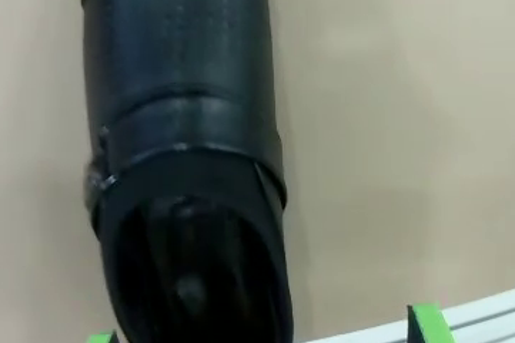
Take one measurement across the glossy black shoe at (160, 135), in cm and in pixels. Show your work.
Actual span ≈ 6.9 cm
Edge pixels: (93, 140), (276, 129)
Apparent span = √((276 − 93)² + (140 − 129)²) = 183 px
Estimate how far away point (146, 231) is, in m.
0.182
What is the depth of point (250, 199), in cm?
17.1
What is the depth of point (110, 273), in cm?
18.6
